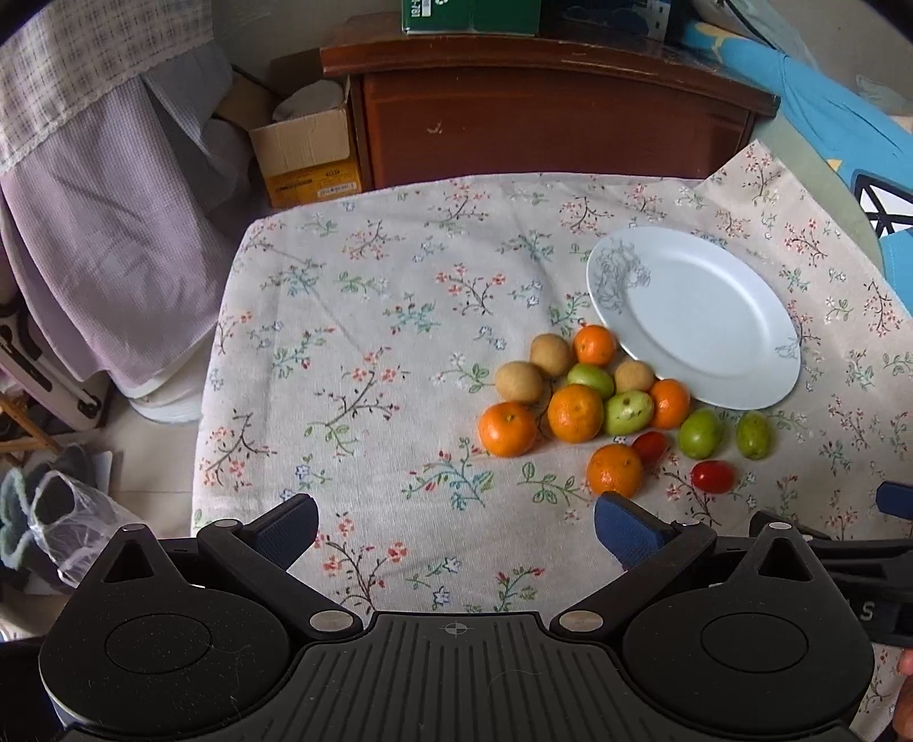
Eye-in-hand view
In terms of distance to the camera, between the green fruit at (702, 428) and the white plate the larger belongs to the white plate.
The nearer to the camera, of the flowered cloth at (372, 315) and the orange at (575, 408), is the orange.
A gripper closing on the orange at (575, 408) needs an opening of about 3.4 centimetres.
